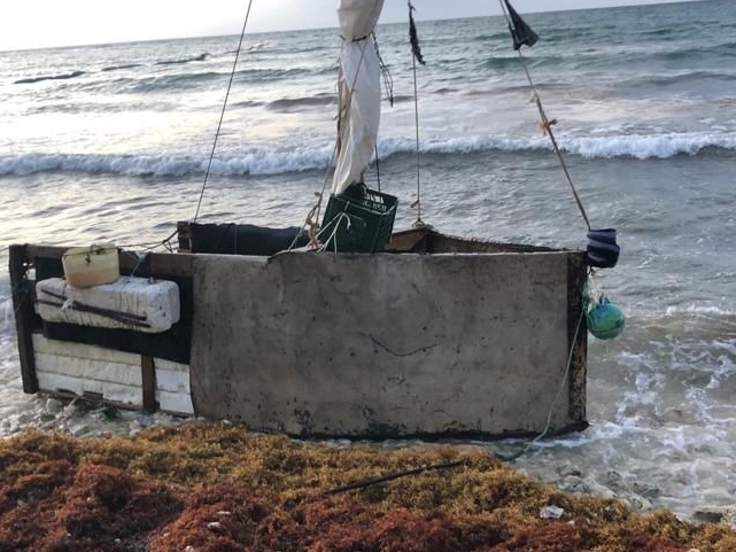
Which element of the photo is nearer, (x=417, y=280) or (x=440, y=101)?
(x=417, y=280)

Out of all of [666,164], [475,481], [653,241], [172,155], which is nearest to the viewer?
[475,481]

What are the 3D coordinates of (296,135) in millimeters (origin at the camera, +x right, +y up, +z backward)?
(-2188, 4268, -24771)

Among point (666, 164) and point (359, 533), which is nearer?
point (359, 533)

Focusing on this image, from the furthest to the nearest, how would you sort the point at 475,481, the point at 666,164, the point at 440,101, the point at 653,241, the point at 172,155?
the point at 440,101
the point at 172,155
the point at 666,164
the point at 653,241
the point at 475,481

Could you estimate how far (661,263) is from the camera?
11298 mm

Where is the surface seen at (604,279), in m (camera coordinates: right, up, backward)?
(3.10, -0.05, -10.74)

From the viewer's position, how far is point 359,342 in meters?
6.22

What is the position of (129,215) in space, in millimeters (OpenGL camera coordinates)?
(-4815, 1223, -16121)

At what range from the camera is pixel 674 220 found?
13.6 metres

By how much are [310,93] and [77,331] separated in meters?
29.4

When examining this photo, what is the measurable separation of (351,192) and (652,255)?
651cm

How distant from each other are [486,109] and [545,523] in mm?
23686

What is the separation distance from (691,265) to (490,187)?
21.1 feet

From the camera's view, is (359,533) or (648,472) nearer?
(359,533)

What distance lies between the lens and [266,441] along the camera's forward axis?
6250mm

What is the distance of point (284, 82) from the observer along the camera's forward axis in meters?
40.5

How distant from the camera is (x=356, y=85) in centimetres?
669

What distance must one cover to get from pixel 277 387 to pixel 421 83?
3181cm

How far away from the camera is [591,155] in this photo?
63.8 feet

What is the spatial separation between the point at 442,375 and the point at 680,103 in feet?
71.9

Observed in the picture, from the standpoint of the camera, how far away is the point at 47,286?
6737 millimetres

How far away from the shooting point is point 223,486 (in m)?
5.32
